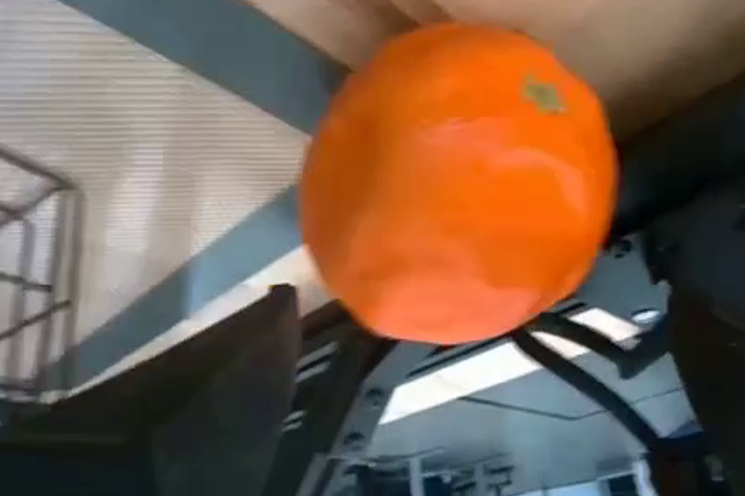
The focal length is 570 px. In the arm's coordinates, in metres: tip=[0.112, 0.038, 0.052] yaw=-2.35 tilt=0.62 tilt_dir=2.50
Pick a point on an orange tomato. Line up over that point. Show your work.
Orange tomato: at (460, 180)
Going straight down, the gripper lands at: (494, 305)
Error right in the picture: about -0.006 m
Error up in the picture: about 0.024 m
Picture right, in the arm's axes = (cos(yaw), sin(yaw)) = (cos(-2.35), sin(-2.35)) = (-0.703, -0.711)
Picture up, in the arm's axes = (-sin(yaw), cos(yaw)) = (0.711, -0.703)
Move = error right * picture right + error up * picture up = -0.006 * (-0.703, -0.711) + 0.024 * (0.711, -0.703) = (0.021, -0.013) m
Target = tip + move = (0.112, 0.038) + (0.021, -0.013) = (0.133, 0.025) m
Length of the move = sqrt(0.021^2 + (-0.013)^2) = 0.025 m
Lined up already (within 0.02 m)? 0.025 >= 0.02, so no
